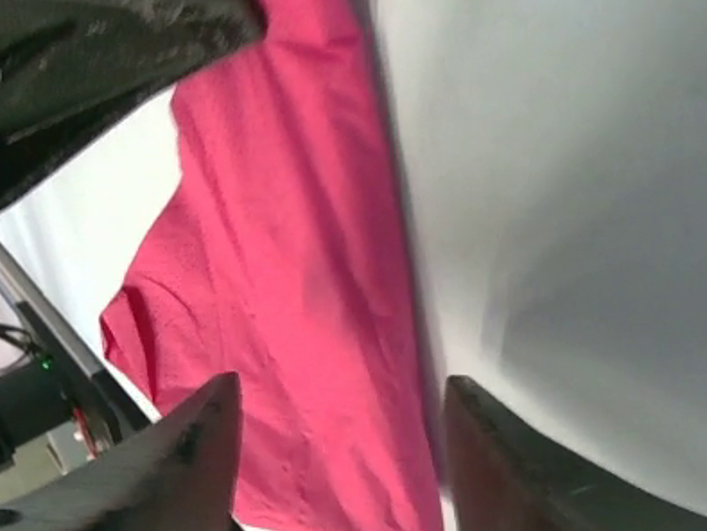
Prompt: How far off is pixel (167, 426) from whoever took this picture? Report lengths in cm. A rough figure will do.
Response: 11 centimeters

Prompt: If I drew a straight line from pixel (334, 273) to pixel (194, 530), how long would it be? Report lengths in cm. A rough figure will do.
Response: 8 centimeters

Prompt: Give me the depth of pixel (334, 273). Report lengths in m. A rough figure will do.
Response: 0.17 meters

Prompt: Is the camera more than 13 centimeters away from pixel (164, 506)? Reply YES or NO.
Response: NO

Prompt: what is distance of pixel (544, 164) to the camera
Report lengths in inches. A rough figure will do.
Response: 5 inches

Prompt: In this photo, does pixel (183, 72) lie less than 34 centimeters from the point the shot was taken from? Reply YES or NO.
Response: YES

